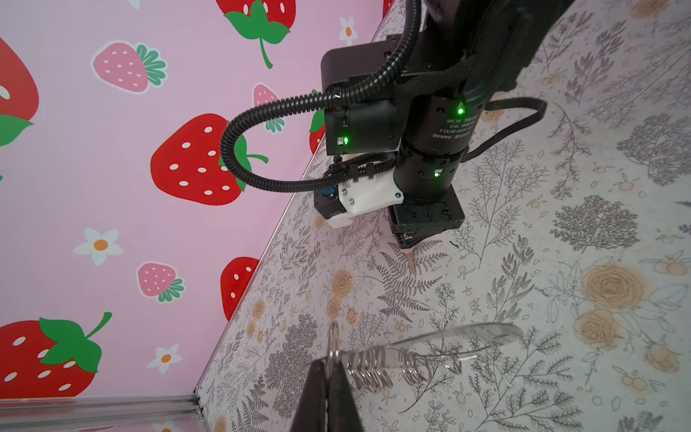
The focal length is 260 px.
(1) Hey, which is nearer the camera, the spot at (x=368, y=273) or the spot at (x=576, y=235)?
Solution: The spot at (x=576, y=235).
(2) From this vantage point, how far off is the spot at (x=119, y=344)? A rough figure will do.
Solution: 18 inches.
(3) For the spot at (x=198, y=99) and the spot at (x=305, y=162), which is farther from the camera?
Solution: The spot at (x=305, y=162).
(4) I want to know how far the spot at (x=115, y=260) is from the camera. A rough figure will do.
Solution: 17 inches.
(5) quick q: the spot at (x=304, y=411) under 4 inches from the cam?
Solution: Yes.
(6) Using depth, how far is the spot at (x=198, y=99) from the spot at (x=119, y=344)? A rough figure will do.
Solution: 18 inches.
